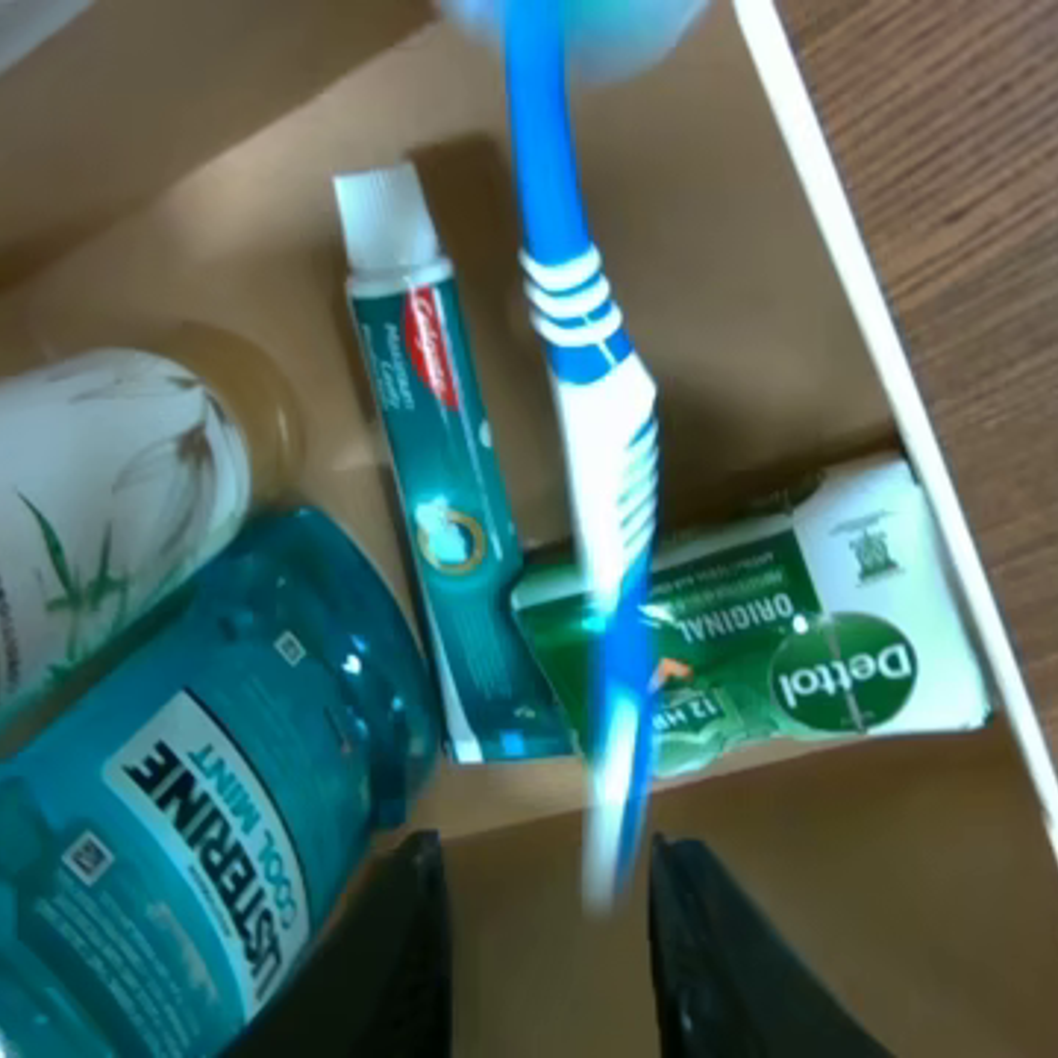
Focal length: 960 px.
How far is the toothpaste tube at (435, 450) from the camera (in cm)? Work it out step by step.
Physical size ≈ 13.3 cm
Endpoints: (366, 175), (513, 756)
Size in pixels = √((513 − 366)² + (756 − 175)²) = 599 px
Distance from the camera = focal length × physical size ÷ size in pixels = 960 × 13.3 ÷ 599 = 21.3 cm
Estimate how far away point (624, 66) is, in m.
0.178
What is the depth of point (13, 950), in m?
0.124
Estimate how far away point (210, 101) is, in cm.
16.2
